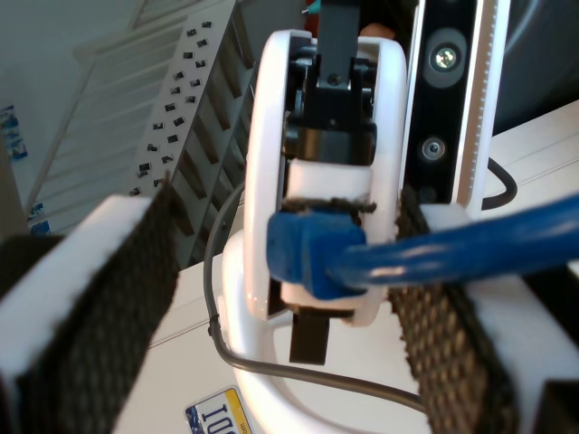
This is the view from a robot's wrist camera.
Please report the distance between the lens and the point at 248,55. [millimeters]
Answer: About 3627 mm from the camera.
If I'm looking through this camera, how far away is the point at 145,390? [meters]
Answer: Maybe 1.295 m.
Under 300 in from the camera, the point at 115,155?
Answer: yes
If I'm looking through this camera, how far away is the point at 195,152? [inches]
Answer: Somewhere near 125.6 in.
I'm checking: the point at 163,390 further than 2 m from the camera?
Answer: no
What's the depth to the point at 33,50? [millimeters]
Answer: Approximately 2976 mm.
